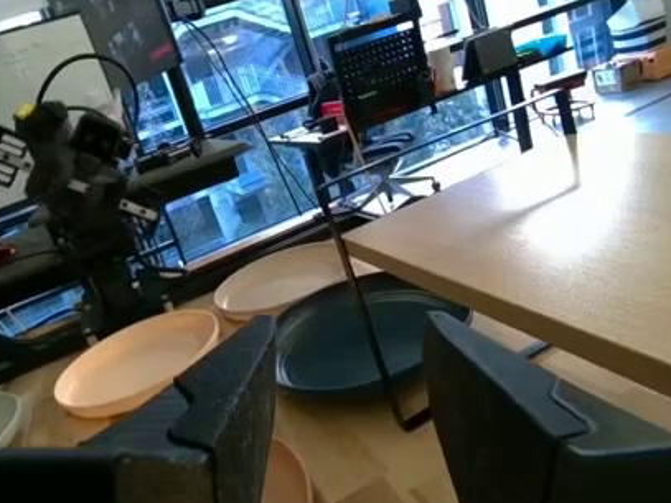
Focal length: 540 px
Which is more close to camera, the surface at [660, 281] or the surface at [445, 96]?
the surface at [660, 281]
Less than 10 centimeters between the lens and the surface at [436, 236]? Write 1 for yes and 0 for no.
0
Please determine how far apart the surface at [445, 96] and the surface at [66, 149] are.
about 237.4 centimeters
What's the as-the-crow-flies distance from the surface at [225, 63] to the surface at [660, 281]?
about 374.2 centimeters
the depth at the surface at [205, 47]?
about 352.3 centimeters
Given 20 centimeters, is the surface at [66, 149] nearer the camera than that? Write 1 for yes and 0 for no.
0
Does the surface at [225, 63] or the surface at [523, 180] sit farther from the camera?
the surface at [225, 63]
